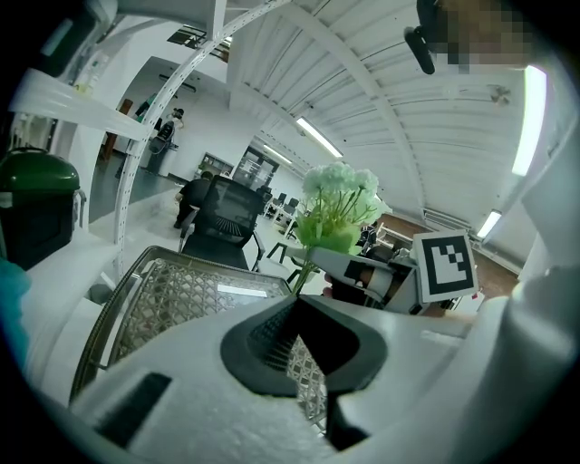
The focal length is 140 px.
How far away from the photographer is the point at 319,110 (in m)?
2.038

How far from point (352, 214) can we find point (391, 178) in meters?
3.757

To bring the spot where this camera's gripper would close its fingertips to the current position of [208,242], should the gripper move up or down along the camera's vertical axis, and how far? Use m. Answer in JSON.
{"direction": "down", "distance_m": 0.053}

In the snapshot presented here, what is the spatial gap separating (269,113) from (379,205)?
4.012 metres

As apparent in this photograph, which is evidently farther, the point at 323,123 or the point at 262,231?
the point at 262,231

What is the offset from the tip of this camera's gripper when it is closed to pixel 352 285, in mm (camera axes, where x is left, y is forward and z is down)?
(-54, 23, 6)

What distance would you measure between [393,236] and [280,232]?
11.943ft

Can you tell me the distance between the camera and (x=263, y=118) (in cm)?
316.0

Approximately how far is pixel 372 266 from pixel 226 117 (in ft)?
14.896

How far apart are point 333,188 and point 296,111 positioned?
10.811 ft

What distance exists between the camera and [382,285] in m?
0.116

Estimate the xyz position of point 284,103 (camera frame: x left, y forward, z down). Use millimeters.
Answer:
(209, 2266, -2640)

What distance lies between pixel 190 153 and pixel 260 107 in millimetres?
2138

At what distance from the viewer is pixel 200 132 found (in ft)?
8.882

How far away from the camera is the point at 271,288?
573mm

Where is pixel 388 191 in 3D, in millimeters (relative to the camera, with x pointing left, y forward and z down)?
(-2806, 3526, -1119)

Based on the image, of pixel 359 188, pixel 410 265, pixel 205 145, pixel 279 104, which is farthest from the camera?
pixel 205 145

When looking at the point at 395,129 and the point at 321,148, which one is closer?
the point at 395,129

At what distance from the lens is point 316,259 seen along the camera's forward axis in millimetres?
166

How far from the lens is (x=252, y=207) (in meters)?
1.172

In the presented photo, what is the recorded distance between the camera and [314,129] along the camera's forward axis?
2.117m

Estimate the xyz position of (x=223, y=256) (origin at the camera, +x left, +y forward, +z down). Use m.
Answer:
(0.518, 0.925, 0.204)

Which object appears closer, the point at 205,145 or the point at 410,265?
the point at 410,265

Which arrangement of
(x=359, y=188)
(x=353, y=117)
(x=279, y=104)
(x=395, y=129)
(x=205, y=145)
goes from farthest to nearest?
1. (x=205, y=145)
2. (x=279, y=104)
3. (x=353, y=117)
4. (x=395, y=129)
5. (x=359, y=188)

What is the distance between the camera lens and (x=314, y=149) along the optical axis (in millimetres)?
3732

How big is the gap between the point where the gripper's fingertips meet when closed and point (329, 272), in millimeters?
53

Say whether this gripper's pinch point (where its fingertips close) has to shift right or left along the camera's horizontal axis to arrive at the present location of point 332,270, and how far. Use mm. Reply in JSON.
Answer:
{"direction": "right", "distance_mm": 35}
